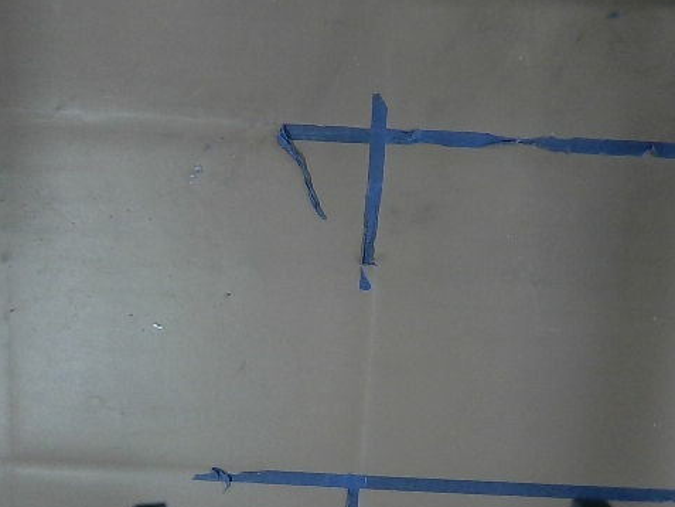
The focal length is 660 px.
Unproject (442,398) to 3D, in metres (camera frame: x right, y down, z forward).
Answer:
(0.073, 0.102, 0.460)

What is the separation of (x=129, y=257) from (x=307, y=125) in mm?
149

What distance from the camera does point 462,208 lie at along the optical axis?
0.44 meters

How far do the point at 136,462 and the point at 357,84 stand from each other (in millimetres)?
303

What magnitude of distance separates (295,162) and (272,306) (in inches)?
3.88

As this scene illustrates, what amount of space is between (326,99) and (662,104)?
0.22 m

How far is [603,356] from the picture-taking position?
45.9cm

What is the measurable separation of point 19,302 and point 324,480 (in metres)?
0.25

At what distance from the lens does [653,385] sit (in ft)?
1.52

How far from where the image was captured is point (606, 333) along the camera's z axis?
457 millimetres

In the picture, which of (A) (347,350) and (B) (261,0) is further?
(A) (347,350)

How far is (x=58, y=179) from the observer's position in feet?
1.42

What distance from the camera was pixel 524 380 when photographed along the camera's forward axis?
1.509ft

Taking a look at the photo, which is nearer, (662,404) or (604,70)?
(604,70)

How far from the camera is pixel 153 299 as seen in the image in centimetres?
44.5

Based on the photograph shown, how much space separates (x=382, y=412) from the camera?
1.510 feet

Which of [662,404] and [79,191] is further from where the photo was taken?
[662,404]

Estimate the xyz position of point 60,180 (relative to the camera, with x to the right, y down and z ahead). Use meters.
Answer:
(-0.184, -0.048, 0.432)

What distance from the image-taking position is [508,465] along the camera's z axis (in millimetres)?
468

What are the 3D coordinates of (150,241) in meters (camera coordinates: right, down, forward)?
(-0.126, -0.008, 0.440)

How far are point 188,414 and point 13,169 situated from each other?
0.665ft
